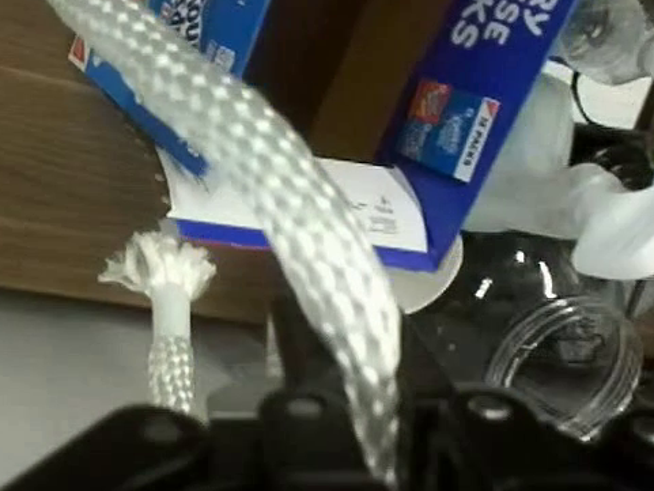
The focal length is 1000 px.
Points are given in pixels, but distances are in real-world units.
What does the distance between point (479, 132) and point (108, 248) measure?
302 millimetres

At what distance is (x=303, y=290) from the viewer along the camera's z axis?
152 mm

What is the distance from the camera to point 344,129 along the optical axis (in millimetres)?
673

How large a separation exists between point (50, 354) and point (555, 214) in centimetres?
35.6

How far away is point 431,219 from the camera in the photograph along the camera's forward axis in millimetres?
571

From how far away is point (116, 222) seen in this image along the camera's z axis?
0.718 m

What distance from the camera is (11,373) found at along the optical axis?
26.04 inches

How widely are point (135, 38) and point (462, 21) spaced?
1.427 feet

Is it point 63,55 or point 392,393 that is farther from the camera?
point 63,55

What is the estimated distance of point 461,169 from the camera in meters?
0.559

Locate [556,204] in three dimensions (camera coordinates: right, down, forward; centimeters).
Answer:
(13.8, -2.5, 64.7)

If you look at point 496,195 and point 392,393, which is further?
point 496,195

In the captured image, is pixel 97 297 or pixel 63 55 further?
pixel 97 297

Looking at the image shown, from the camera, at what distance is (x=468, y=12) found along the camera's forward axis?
57.5 cm

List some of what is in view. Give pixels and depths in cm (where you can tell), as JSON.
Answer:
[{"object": "box", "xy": [515, 0], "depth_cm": 54.5}, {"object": "thick rope", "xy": [230, 120]}]

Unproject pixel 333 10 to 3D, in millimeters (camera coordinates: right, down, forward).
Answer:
(3, -165, 706)

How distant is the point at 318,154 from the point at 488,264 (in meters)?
0.150

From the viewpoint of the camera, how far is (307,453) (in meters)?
0.119
